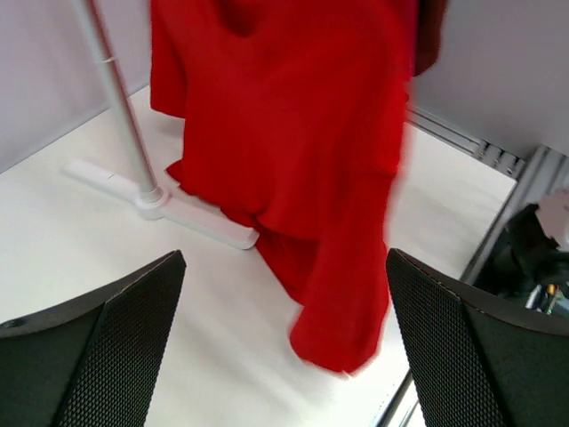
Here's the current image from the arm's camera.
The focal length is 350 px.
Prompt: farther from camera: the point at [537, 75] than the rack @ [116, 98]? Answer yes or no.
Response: Yes.

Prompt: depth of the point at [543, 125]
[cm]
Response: 63.1 cm.

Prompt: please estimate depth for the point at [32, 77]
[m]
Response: 0.573 m.

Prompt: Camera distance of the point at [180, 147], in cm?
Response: 64.1 cm.

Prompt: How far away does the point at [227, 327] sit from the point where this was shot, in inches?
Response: 18.5 in.

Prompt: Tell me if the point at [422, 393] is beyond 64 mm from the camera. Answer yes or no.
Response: Yes.

